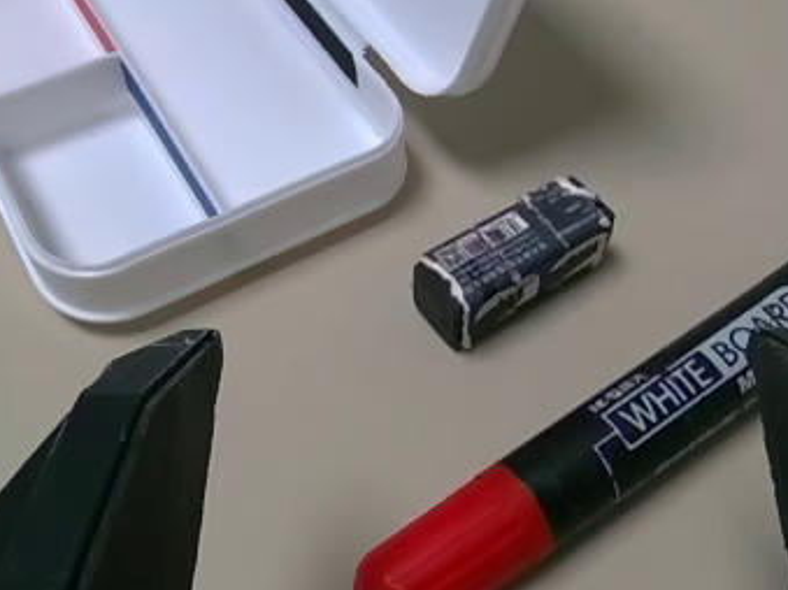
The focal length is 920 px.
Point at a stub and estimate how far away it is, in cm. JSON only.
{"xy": [491, 270], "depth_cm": 18.1}
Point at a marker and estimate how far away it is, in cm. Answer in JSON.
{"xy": [626, 437], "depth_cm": 15.8}
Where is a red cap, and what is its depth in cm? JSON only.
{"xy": [482, 537], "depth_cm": 14.9}
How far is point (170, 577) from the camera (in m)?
0.097
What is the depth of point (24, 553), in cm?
7.5
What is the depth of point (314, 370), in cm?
18.2
